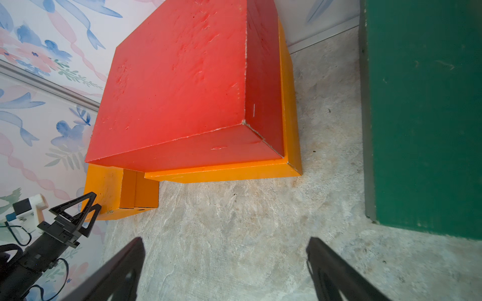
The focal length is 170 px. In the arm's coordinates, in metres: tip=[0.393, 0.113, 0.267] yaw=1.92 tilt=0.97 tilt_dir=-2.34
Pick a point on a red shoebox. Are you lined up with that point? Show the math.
Red shoebox: pixel (189, 110)
Spot straight below the gripper: (309, 229)
Gap right in the image ≈ -0.059 m
Gap up in the image ≈ 0.113 m
Image right, in the arm's axes = (cos(yaw), sin(yaw)) = (cos(1.92), sin(1.92)) = (-0.342, 0.940)
Image up, in the arm's axes = (-sin(yaw), cos(yaw)) = (-0.940, -0.342)
Move = gap right × image right + gap up × image up = -0.059 × (-0.342, 0.940) + 0.113 × (-0.940, -0.342) = (-0.086, -0.094) m
New position = tip + move = (0.393, 0.113) + (-0.086, -0.094) = (0.307, 0.019) m
Length of the move = √((-0.086)² + (-0.094)²) = 0.127 m
Lined up (within 0.02 m)? 0.127 ≥ 0.02, so no
